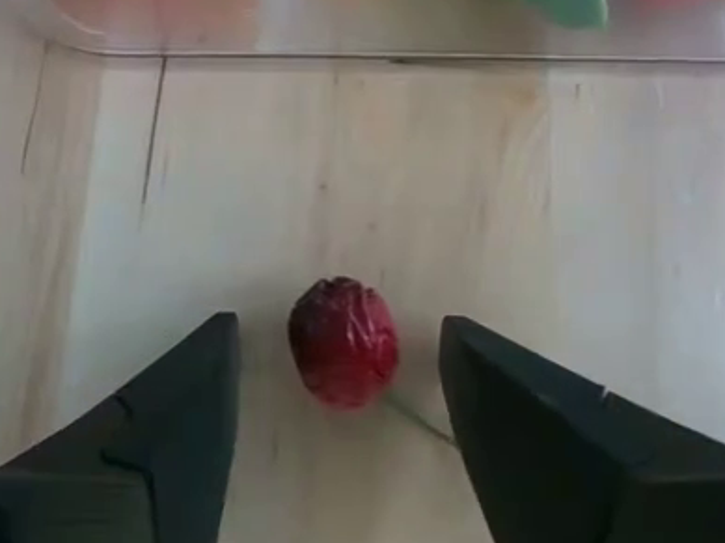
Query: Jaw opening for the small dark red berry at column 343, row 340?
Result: 0.7 inches
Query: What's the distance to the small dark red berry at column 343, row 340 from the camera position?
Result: 3.7 inches
